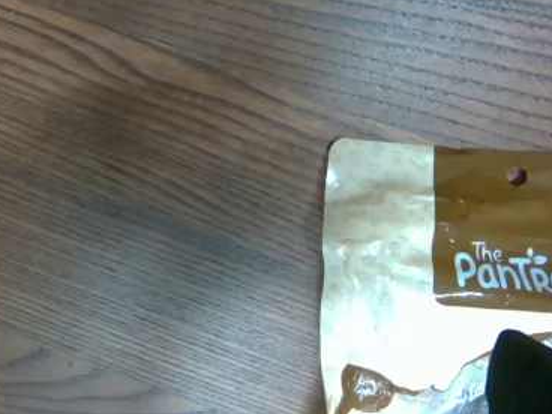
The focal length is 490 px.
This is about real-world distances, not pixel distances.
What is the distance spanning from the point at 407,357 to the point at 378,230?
6.7 centimetres

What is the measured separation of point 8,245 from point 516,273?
23.7cm

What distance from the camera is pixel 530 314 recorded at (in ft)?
0.778

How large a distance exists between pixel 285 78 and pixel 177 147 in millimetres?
55

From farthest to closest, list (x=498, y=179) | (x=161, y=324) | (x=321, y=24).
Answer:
(x=161, y=324) > (x=498, y=179) > (x=321, y=24)

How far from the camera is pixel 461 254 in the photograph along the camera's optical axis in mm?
228

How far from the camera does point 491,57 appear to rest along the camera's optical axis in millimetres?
202

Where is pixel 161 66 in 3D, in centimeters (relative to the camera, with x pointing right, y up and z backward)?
(-4.9, 5.9, -20.0)

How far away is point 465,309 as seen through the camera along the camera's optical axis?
0.776ft

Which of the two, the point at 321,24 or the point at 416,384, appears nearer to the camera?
the point at 321,24

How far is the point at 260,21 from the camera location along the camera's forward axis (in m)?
0.196

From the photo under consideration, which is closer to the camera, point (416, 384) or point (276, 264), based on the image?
point (276, 264)

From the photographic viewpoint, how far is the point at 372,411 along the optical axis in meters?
0.254

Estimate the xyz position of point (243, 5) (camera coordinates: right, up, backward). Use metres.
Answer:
(-0.013, 0.082, -0.193)

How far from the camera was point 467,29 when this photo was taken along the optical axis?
19.8 cm

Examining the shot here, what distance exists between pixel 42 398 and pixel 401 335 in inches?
7.41

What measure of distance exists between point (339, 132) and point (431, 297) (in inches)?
3.49

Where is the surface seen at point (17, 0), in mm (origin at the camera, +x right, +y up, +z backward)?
(-109, 87, -190)

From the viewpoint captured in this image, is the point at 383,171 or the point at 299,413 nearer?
the point at 383,171

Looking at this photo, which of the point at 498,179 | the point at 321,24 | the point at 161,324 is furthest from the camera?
the point at 161,324

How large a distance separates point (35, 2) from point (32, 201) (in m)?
0.089

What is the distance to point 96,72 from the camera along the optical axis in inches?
7.87

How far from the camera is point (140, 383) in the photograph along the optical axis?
24.9cm
